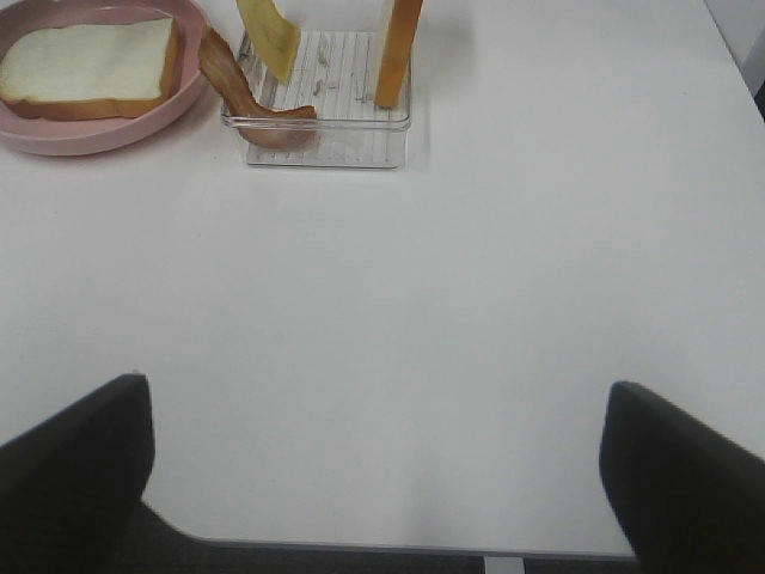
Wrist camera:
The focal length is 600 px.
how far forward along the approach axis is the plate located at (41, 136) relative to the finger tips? 33.9 cm
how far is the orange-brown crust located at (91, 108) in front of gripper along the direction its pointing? 38.2 cm
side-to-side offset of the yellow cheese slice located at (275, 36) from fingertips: left: 8.0 cm
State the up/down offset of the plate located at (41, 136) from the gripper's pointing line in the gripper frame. up: 0.5 cm
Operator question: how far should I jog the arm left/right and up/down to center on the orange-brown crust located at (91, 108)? left: 21.7 cm, up: 2.0 cm
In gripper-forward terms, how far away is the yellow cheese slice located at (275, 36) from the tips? 43.4 cm
